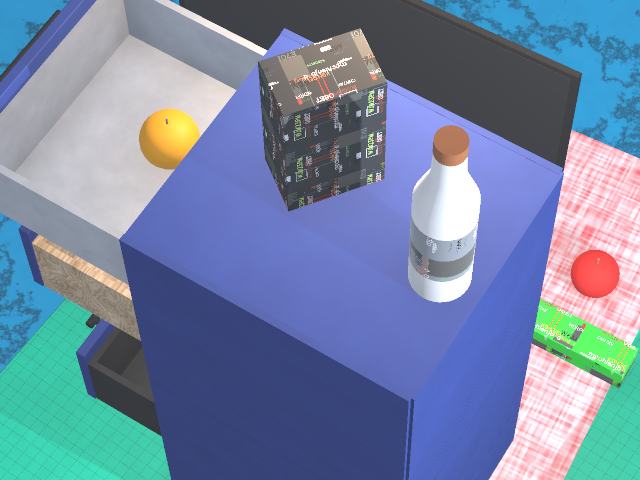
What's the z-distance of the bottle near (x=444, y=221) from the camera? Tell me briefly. Approximately 1.60 m.
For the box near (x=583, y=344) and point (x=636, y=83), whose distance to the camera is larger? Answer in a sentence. It would be point (x=636, y=83).
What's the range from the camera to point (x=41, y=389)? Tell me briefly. 2.39 m from the camera.
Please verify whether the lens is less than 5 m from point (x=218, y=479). yes
